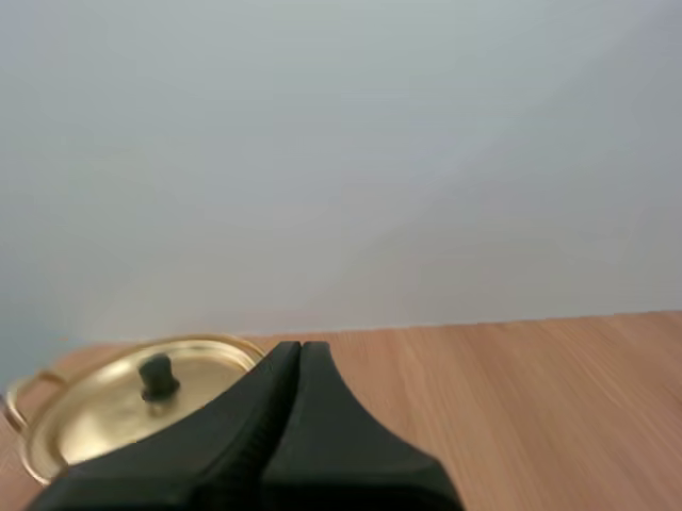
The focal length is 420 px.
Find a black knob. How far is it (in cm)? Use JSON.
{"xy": [157, 377], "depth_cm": 28.8}
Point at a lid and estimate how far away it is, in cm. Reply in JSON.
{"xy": [139, 393], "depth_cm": 29.9}
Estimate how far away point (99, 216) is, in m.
0.46
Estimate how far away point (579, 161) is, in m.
0.46
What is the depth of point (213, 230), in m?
0.47
